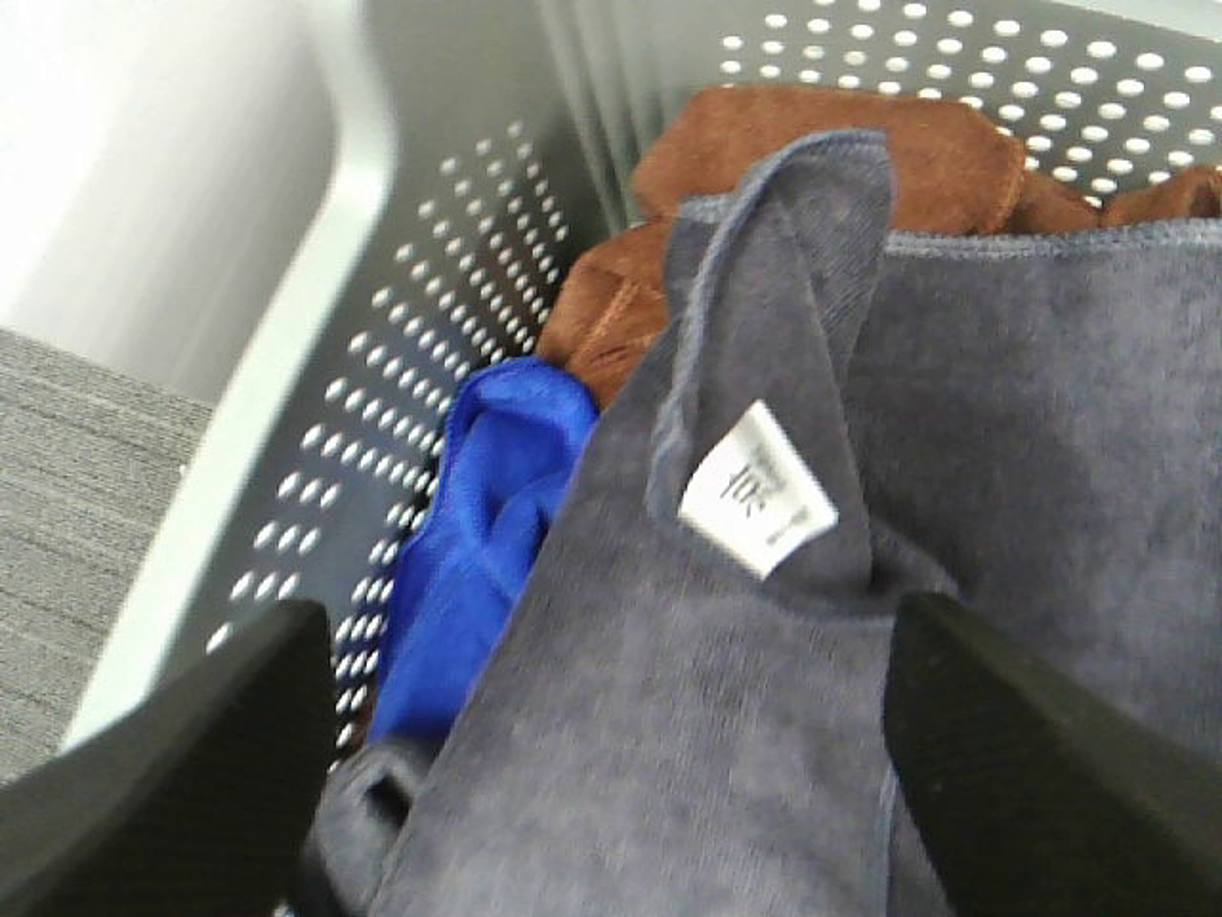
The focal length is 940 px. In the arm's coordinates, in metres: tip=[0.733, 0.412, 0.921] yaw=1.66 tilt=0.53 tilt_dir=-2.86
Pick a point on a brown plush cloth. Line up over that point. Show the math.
Brown plush cloth: at (1190, 191)
Spot straight below the gripper: (643, 623)
Error right in the image ≈ 0.130 m
Error up in the image ≈ 0.104 m
Image right, in the arm's axes = (cos(yaw), sin(yaw)) = (cos(1.66), sin(1.66)) = (-0.089, 0.996)
Image up, in the arm's axes = (-sin(yaw), cos(yaw)) = (-0.996, -0.089)
Move = error right · image right + error up · image up = 0.130 · (-0.089, 0.996) + 0.104 · (-0.996, -0.089) = (-0.115, 0.120) m
Goal = tip + move = (0.733, 0.412) + (-0.115, 0.120) = (0.618, 0.532) m
Distance to move = √((-0.115)² + 0.120²) = 0.166 m
Lined up already (within 0.02 m)? 0.166 ≥ 0.02, so no
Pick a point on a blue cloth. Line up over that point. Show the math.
Blue cloth: at (520, 425)
Spot straight below the gripper: (643, 623)
Error right in the image ≈ -0.037 m
Error up in the image ≈ 0.050 m
Image right, in the arm's axes = (cos(yaw), sin(yaw)) = (cos(1.66), sin(1.66)) = (-0.089, 0.996)
Image up, in the arm's axes = (-sin(yaw), cos(yaw)) = (-0.996, -0.089)
Move = error right · image right + error up · image up = -0.037 · (-0.089, 0.996) + 0.050 · (-0.996, -0.089) = (-0.047, -0.041) m
Goal = tip + move = (0.733, 0.412) + (-0.047, -0.041) = (0.686, 0.371) m
Distance to move = √((-0.047)² + (-0.041)²) = 0.062 m
Lined up already (within 0.02 m)? 0.062 ≥ 0.02, so no
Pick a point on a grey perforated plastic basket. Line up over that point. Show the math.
Grey perforated plastic basket: at (499, 119)
Spot straight below the gripper: (643, 623)
Error right in the image ≈ -0.032 m
Error up in the image ≈ 0.111 m
Image right, in the arm's axes = (cos(yaw), sin(yaw)) = (cos(1.66), sin(1.66)) = (-0.089, 0.996)
Image up, in the arm's axes = (-sin(yaw), cos(yaw)) = (-0.996, -0.089)
Move = error right · image right + error up · image up = -0.032 · (-0.089, 0.996) + 0.111 · (-0.996, -0.089) = (-0.108, -0.042) m
Goal = tip + move = (0.733, 0.412) + (-0.108, -0.042) = (0.625, 0.370) m
Distance to move = √((-0.108)² + (-0.042)²) = 0.116 m
Lined up already (within 0.02 m)? 0.116 ≥ 0.02, so no
